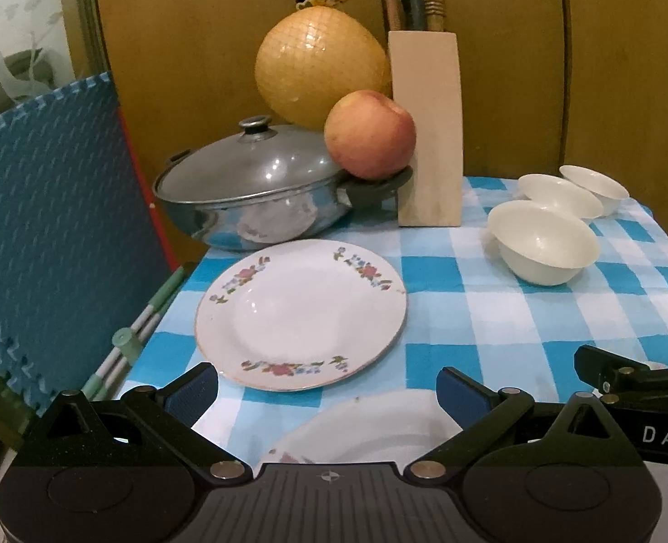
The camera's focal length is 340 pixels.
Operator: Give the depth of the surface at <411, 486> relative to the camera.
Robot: 0.054 m
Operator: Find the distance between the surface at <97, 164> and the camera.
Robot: 0.532 m
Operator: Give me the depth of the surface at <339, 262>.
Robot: 0.314 m
